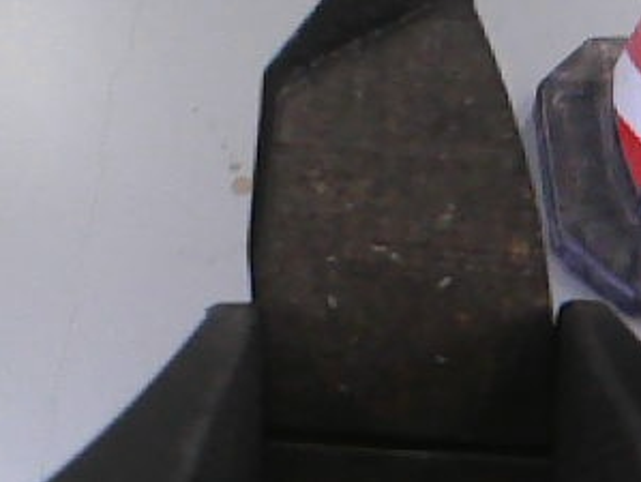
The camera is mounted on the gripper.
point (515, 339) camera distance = 12.0 centimetres
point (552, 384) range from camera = 11.8 centimetres
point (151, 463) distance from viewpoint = 9.0 centimetres
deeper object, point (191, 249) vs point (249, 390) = Point (191, 249)
